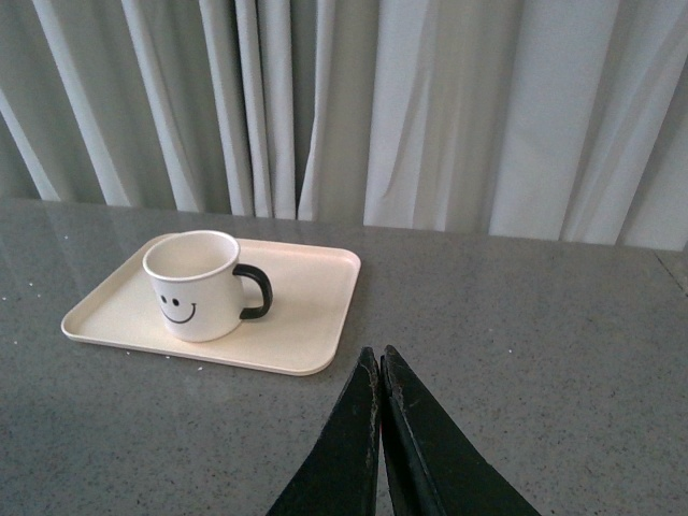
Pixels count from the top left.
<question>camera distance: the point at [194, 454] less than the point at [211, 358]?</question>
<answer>Yep.</answer>
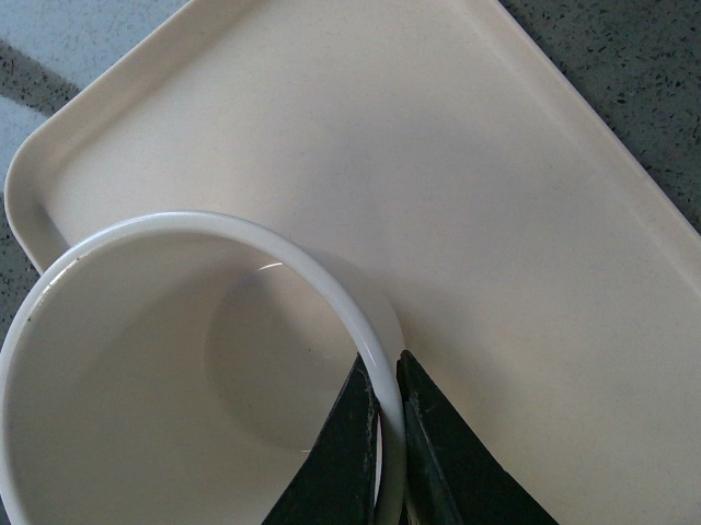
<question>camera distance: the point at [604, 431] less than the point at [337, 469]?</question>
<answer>Nope.</answer>
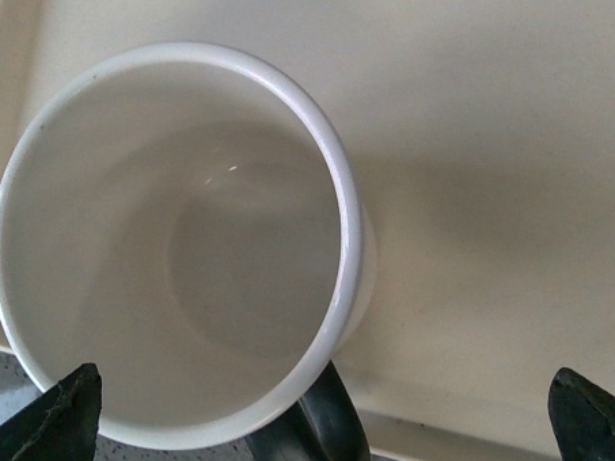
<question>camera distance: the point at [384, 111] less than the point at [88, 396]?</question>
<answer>Nope.</answer>
